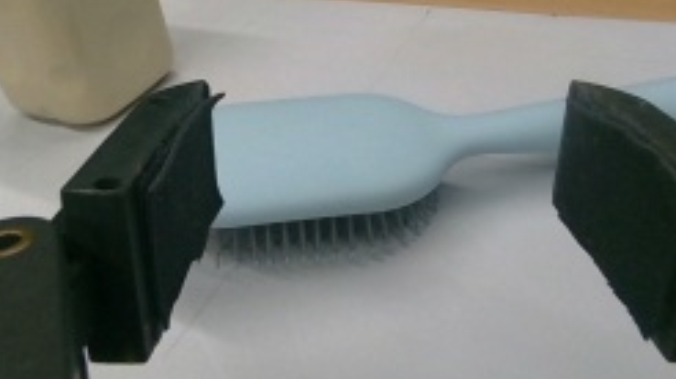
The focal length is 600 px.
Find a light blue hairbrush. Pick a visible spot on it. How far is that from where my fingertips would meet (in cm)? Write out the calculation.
Where the fingertips would meet: pixel (386, 155), depth ≈ 11.2 cm
Light blue hairbrush: pixel (333, 163), depth ≈ 21.3 cm
Ahead = object depth − fingertip depth = 21.3 − 11.2 = 10.1 cm
Right of the fingertips ≈ -1.1 cm
Down from the fingertips ≈ 1.0 cm
Total distance = √(ahead² + right² + down²) = √(10.1² + (-1.1)² + 1.0²) = 10.2 cm
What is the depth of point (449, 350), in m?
0.189
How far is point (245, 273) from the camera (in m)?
0.227
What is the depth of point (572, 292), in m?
0.200
